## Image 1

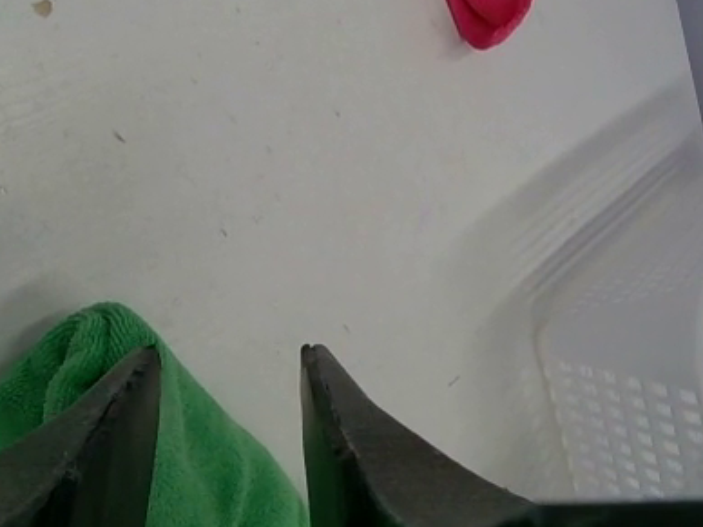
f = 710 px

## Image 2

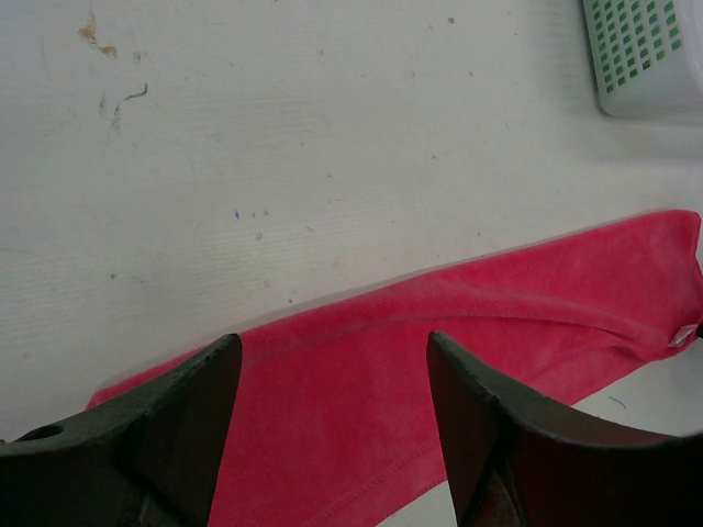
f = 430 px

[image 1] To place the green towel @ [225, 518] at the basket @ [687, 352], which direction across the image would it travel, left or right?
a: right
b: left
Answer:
a: right
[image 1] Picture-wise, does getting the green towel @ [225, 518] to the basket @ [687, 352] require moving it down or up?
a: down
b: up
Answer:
b: up
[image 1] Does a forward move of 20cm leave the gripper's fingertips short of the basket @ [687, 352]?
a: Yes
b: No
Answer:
b: No
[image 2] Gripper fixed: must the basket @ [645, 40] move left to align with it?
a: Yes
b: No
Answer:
a: Yes
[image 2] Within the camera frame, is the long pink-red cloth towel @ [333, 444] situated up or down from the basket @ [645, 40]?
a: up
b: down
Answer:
b: down
